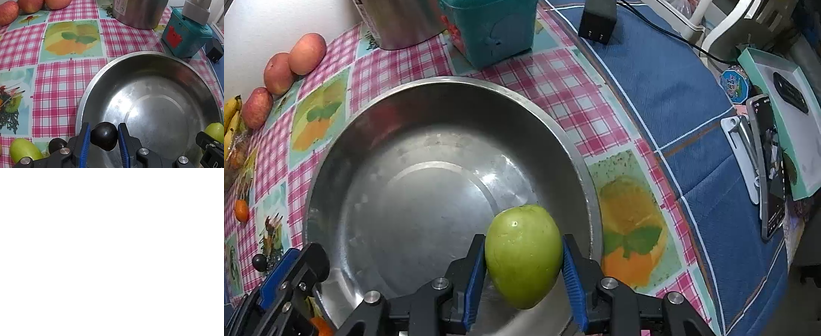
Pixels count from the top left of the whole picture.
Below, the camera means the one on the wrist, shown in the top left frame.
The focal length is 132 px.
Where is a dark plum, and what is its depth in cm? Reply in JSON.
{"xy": [104, 135], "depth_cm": 11.1}
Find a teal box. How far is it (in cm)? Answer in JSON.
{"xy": [185, 35], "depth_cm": 18.6}
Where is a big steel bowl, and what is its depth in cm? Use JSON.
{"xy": [175, 77], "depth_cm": 20.3}
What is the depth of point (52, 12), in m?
0.28
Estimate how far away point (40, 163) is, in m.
0.07
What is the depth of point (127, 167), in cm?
6.5
